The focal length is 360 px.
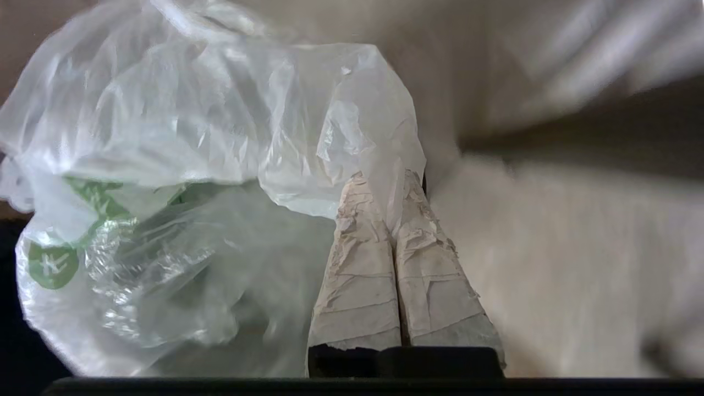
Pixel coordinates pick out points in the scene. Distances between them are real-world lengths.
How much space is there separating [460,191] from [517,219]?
0.082 m

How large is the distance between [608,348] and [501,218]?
0.224 metres

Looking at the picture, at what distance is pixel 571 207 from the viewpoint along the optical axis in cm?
44.7

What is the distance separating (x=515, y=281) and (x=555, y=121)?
21.0 centimetres

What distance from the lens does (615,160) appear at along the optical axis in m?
0.431

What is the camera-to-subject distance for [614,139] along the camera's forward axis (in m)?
0.427

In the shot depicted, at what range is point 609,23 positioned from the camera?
409 mm

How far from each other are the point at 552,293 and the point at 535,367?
106 millimetres

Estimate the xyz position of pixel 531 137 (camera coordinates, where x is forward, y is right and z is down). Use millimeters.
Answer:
(440, 222, -78)

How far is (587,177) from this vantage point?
43.9cm

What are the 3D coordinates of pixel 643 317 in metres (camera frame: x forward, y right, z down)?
(0.452, 0.373, 0.150)

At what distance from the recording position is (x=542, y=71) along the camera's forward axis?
0.427m

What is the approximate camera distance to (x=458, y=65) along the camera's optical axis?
44.1 centimetres

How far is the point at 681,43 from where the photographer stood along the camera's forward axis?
15.81 inches

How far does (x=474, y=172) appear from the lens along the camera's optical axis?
0.458 m

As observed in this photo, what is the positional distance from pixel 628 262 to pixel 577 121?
19.1cm

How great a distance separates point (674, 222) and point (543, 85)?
0.767 ft

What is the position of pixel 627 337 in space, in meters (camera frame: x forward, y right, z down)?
(0.458, 0.357, 0.179)
